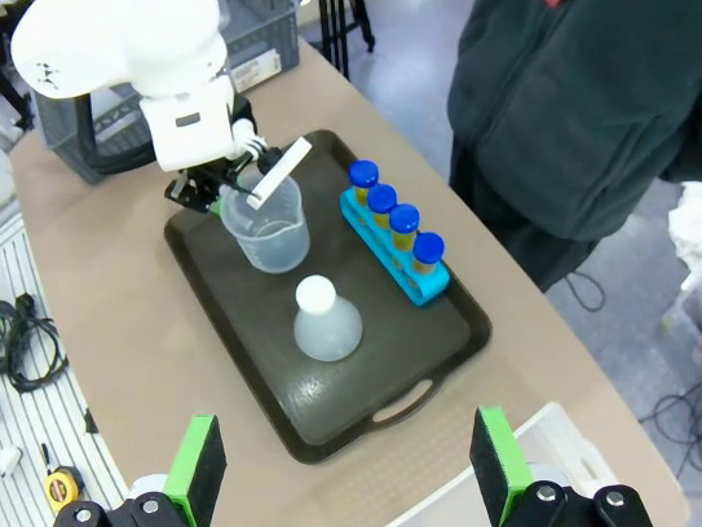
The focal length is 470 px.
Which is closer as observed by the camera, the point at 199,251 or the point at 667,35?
the point at 667,35

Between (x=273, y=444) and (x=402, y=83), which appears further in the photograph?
(x=402, y=83)

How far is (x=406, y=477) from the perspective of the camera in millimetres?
512

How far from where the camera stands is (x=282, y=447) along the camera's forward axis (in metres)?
0.532

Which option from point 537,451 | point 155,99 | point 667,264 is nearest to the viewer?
point 155,99

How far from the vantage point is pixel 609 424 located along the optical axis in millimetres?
518

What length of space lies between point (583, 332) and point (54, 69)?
160.6 cm

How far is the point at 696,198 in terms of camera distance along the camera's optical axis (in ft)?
5.267

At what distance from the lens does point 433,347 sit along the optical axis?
568 mm

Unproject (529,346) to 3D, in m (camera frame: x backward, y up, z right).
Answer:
(-0.565, -0.104, 0.228)

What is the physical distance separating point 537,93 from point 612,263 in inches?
50.11

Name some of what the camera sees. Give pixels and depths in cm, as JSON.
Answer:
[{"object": "tray", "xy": [250, 383], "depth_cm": 53.5}]

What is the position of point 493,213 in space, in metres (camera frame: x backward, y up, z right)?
(-0.786, 0.089, 0.246)

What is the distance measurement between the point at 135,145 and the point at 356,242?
1.301 feet

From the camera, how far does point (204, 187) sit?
475mm

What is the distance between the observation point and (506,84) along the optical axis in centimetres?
57.8

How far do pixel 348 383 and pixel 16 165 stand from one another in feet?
2.474

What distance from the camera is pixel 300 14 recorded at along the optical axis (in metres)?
2.094
